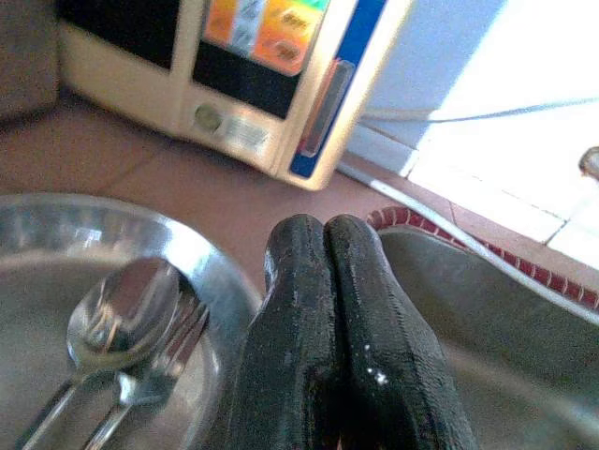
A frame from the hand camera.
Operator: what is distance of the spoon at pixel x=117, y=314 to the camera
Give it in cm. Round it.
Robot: 16
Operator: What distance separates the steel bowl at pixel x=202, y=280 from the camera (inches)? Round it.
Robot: 8
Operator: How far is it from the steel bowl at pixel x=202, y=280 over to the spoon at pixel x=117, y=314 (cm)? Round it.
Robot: 4
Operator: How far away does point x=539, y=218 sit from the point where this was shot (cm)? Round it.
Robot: 45
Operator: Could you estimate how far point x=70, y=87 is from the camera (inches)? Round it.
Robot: 11
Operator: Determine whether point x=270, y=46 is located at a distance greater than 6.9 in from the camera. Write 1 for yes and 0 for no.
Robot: 1
